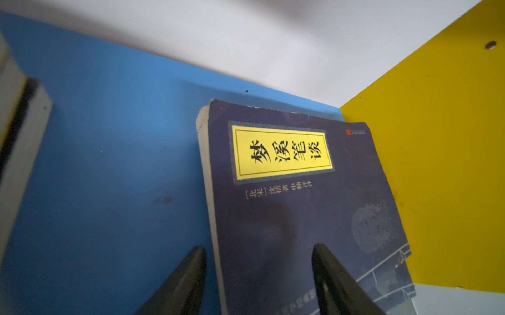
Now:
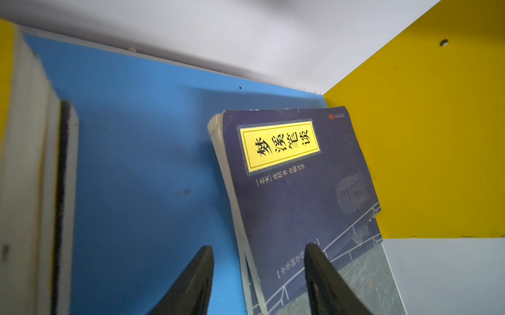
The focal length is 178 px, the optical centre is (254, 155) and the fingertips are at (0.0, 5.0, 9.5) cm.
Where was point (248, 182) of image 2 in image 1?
[233, 192]
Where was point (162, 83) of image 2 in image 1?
[153, 75]
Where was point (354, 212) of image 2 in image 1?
[375, 252]
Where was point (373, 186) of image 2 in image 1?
[400, 221]
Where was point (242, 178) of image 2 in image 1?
[226, 186]
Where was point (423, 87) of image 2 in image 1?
[464, 98]
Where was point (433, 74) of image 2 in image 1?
[478, 83]
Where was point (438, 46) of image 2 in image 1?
[483, 49]
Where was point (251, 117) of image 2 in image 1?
[248, 115]
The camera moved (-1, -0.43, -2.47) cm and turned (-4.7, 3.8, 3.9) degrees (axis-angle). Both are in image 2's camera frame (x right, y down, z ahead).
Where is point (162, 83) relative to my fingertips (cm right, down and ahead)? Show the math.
Same point in image 1: (153, 75)
Lens distortion: small
With the camera's turn undone = (153, 75) rotated by (4.7, -3.8, -3.9) degrees = (126, 61)
Parallax in x = 126 - 162 = -36 px
Pixels from centre = 126 - 254 = -128 px
Depth = (focal length * move right - pixels from centre * move ahead) / parallax = (178 * (-1) - (-128) * (-2.47)) / (-36) = (-178 - 316.16) / (-36) = -494.16 / (-36) = 13.7 cm
Right of the camera ≈ -7.1 cm
Down from the camera ≈ -5.2 cm
Offset = (right, down, depth) - fingertips = (-7.1, -5.2, 13.7) - (0.0, 5.0, 9.5) = (-7.1, -10.2, 4.2) cm
Is that point where the fingertips would close? no
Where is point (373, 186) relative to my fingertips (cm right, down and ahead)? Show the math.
Same point in image 1: (400, 221)
Lens distortion: small
With the camera's turn undone = (400, 221) rotated by (4.7, -3.8, -3.9) degrees = (381, 193)
Parallax in x = 381 - 373 = 8 px, too small to triangulate
Depth by eye ≈ 21.3 cm
Right of the camera ≈ 14.2 cm
Down from the camera ≈ 3.5 cm
Offset = (right, down, depth) - fingertips = (14.2, 3.5, 21.3) - (0.0, 5.0, 9.5) = (14.2, -1.5, 11.8) cm
Is that point where the fingertips would close? no
